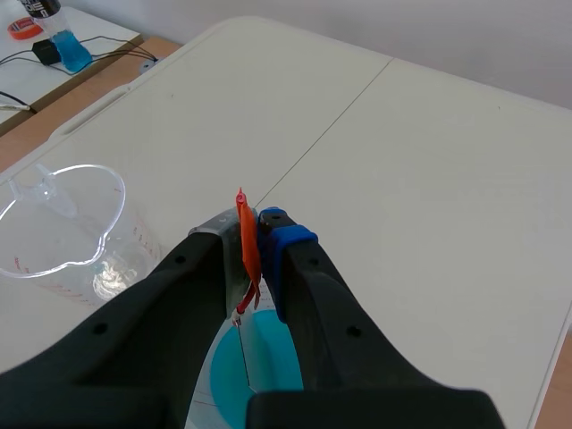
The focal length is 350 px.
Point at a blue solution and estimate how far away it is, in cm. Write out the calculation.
Pixel: (76, 57)
Edge pixels: (61, 56), (79, 44)
Size in pixels = sqrt((79 - 61)^2 + (56 - 44)^2) = 22 px
True size ≈ 5.4 cm
Distance = focal length * true size / size in pixels = 350 * 5.4 / 22 = 85.9 cm
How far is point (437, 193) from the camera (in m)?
0.326
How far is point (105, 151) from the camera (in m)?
0.392
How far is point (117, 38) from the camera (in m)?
0.928
